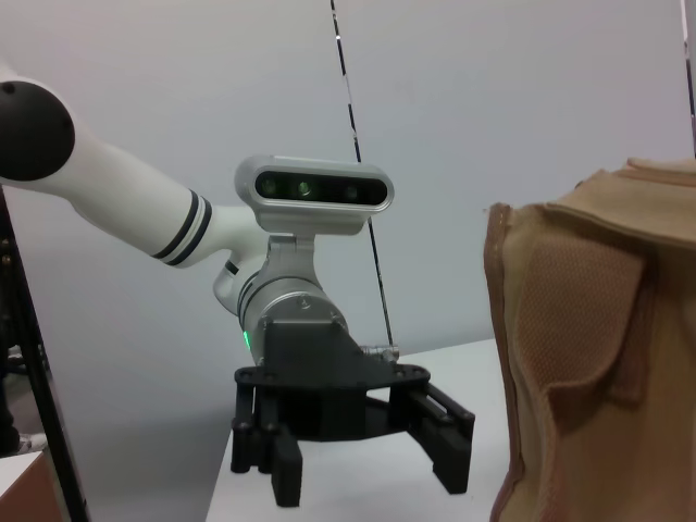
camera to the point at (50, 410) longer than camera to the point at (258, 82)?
Yes
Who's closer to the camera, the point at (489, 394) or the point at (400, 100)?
The point at (489, 394) is nearer the lens.
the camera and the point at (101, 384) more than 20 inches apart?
Yes
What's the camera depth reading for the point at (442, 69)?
About 29.7 inches from the camera.
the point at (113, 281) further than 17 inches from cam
Yes
